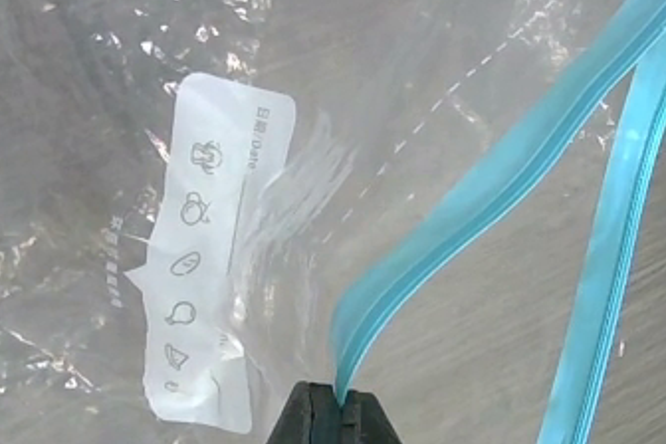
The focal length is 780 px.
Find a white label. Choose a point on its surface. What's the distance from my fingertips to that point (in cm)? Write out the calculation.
Where the fingertips would meet: at (337, 401), depth ~ 14.9 cm
White label: at (230, 127), depth ~ 28.4 cm
Ahead = object depth - fingertip depth = 28.4 - 14.9 = 13.5 cm
Right of the fingertips ~ -4.2 cm
Down from the fingertips ~ -8.3 cm
Total distance = sqrt(ahead**2 + right**2 + down**2) = sqrt(13.5**2 + (-4.2)**2 + (-8.3)**2) = 16.4 cm
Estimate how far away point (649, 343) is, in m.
0.403
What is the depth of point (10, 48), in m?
0.247
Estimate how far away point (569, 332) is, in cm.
38.0
